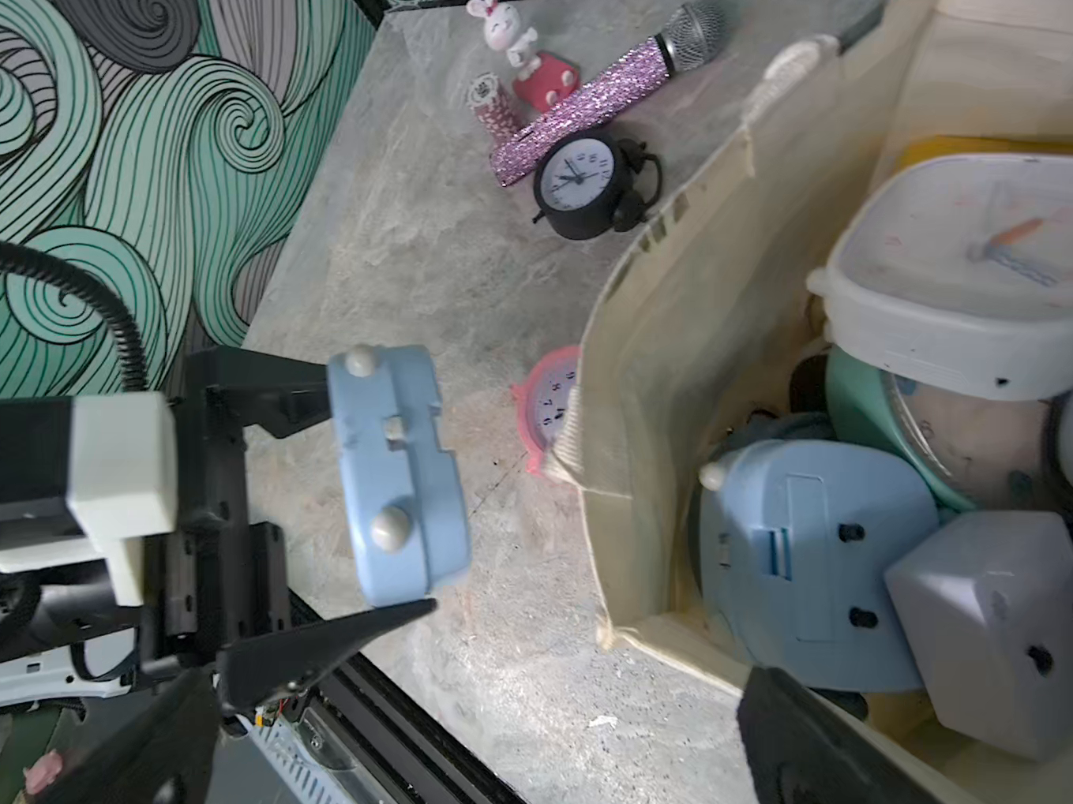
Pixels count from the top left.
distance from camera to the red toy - 57.9 cm
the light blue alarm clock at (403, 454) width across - 4.0 cm
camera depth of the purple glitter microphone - 51.8 cm
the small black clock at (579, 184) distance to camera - 49.9 cm
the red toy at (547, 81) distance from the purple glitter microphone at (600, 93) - 8.6 cm
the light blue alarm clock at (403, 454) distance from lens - 18.7 cm
